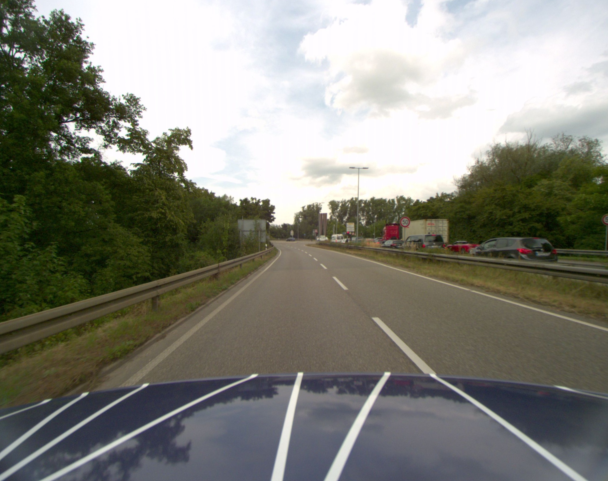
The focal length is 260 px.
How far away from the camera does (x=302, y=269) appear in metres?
14.8

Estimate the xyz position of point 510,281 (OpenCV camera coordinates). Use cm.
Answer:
(650, 130, 822)

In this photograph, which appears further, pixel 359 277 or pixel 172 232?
pixel 172 232

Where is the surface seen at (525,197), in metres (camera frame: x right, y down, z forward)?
(24.50, -4.78, 29.06)

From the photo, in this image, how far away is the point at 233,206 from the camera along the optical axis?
59.3 meters

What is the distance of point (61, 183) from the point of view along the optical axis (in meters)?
14.1

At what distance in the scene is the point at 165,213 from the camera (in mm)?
21057

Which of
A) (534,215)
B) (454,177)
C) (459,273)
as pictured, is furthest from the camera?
(454,177)

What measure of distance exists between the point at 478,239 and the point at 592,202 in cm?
1416

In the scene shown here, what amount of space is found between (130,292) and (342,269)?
14139mm

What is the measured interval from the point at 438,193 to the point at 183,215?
5906 cm

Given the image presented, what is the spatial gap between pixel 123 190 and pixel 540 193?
4488cm

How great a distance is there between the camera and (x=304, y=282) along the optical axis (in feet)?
33.8

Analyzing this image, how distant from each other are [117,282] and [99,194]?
5246mm

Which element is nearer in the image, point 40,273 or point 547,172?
point 40,273

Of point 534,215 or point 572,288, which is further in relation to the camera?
point 534,215

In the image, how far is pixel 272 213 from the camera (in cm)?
4342

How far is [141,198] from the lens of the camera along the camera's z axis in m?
18.9

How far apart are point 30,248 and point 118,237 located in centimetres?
874

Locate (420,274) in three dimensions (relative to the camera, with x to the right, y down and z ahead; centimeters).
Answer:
(498, 146, 1112)

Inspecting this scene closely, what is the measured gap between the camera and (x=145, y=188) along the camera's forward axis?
1917 cm

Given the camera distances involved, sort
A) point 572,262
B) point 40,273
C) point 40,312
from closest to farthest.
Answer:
point 40,312
point 40,273
point 572,262

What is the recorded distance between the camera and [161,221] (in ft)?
62.1
